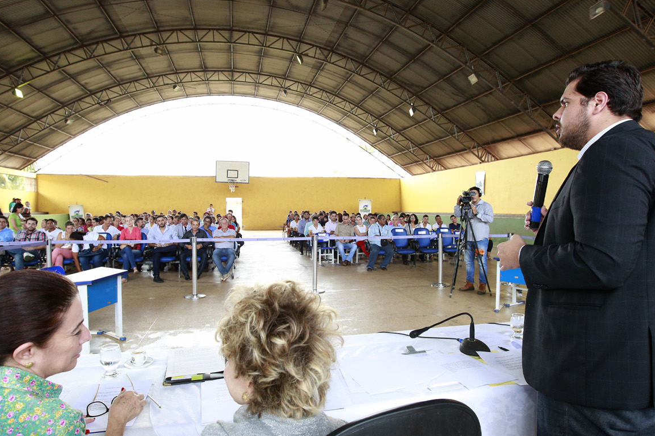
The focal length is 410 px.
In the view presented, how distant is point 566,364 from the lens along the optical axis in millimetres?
991

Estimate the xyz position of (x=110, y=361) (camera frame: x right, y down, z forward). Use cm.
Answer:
(-70, 47, 135)

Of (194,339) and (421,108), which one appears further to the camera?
(421,108)

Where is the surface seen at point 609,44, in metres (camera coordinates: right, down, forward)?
(6.09, -3.75, 8.84)

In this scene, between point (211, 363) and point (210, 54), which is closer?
point (211, 363)

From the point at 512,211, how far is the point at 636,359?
525 inches

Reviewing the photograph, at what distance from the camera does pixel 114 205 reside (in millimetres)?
19571

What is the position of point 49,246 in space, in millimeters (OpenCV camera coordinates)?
(-3661, 378, 5503)

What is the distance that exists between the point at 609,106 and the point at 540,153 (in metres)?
13.3

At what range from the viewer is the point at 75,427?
0.84 m

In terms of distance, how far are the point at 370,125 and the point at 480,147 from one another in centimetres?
545

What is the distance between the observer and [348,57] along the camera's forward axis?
47.0 feet

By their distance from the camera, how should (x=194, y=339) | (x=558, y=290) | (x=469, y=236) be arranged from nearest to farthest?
(x=558, y=290) → (x=194, y=339) → (x=469, y=236)

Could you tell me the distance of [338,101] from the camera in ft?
61.0

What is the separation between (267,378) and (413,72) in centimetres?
1420

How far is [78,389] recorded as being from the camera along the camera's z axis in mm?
1286

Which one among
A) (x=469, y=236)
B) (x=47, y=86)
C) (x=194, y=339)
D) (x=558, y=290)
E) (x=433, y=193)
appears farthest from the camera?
(x=433, y=193)

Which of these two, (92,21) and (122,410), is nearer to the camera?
(122,410)

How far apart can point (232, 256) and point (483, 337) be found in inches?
225

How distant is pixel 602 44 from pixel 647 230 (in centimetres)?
1027

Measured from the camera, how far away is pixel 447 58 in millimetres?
12154

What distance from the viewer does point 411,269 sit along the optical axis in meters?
8.28

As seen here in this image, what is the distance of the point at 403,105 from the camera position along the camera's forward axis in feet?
52.8
